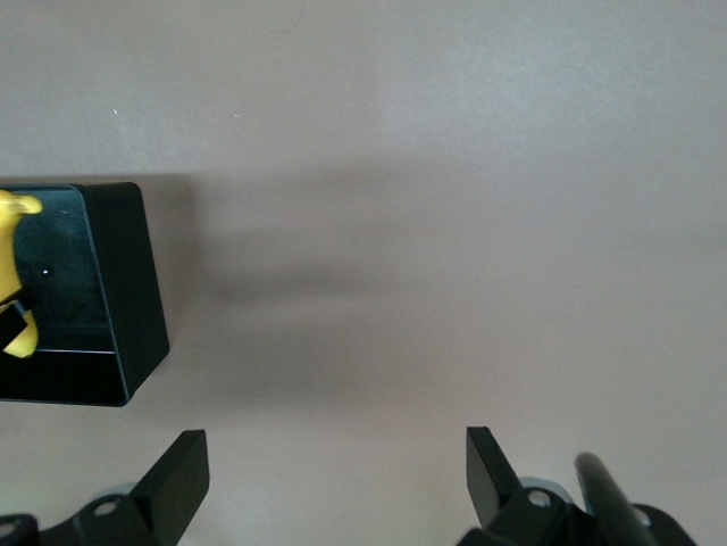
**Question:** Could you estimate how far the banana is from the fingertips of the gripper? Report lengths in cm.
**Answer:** 43.7

